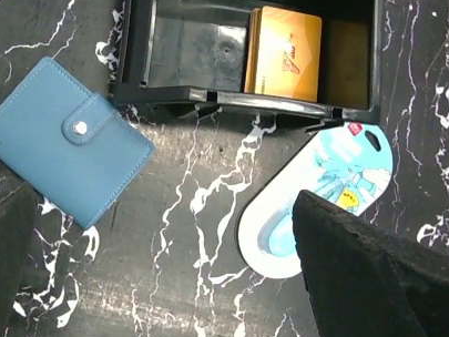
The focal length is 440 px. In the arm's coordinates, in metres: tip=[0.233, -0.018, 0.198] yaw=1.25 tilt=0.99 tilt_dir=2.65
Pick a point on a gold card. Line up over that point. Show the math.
Gold card: at (289, 33)
Going straight down, the gripper lands at: (109, 189)
Error right in the image ≈ 0.145 m
Error up in the image ≈ 0.126 m
Image right, in the arm's axes = (cos(yaw), sin(yaw)) = (cos(1.25), sin(1.25)) = (0.315, 0.949)
Image up, in the arm's axes = (-sin(yaw), cos(yaw)) = (-0.949, 0.315)
Move = error right * image right + error up * image up = 0.145 * (0.315, 0.949) + 0.126 * (-0.949, 0.315) = (-0.074, 0.177) m
Goal = tip + move = (0.233, -0.018) + (-0.074, 0.177) = (0.159, 0.159) m
Distance to move = sqrt((-0.074)^2 + 0.177^2) = 0.192 m
Lined up before moving (within 0.02 m)? 0.192 >= 0.02, so no
